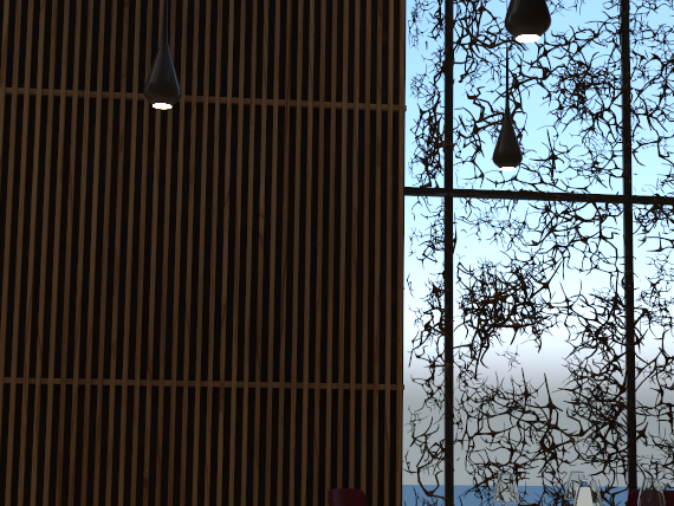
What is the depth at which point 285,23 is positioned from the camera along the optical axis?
7.33 meters

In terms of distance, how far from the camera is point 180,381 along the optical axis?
22.4ft

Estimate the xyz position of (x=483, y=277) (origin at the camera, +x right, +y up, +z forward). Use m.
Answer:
(1.03, -0.17, 7.40)

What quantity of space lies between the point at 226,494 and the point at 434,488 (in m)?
1.53

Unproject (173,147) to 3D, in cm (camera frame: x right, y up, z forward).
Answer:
(-111, 71, 711)

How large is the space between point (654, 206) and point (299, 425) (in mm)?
3057

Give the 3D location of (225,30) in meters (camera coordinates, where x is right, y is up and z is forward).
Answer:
(-0.77, 1.53, 7.27)

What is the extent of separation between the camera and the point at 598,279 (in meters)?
7.74

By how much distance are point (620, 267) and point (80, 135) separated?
157 inches

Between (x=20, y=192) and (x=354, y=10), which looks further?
(x=354, y=10)

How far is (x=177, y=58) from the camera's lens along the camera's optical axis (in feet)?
23.6

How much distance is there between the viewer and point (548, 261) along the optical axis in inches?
304

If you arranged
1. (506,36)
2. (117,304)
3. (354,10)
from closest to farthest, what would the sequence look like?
(117,304)
(354,10)
(506,36)

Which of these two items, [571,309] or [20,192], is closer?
[20,192]

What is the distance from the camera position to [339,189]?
7.19 metres

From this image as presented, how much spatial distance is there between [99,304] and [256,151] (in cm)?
147

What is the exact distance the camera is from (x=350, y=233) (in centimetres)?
715

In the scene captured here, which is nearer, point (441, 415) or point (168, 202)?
point (168, 202)

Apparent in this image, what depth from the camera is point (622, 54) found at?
757 centimetres

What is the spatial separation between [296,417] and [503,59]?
10.2ft

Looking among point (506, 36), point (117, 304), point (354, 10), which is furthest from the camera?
point (506, 36)

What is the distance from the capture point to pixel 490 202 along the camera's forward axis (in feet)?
25.4

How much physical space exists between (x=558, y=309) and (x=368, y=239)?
1519 millimetres
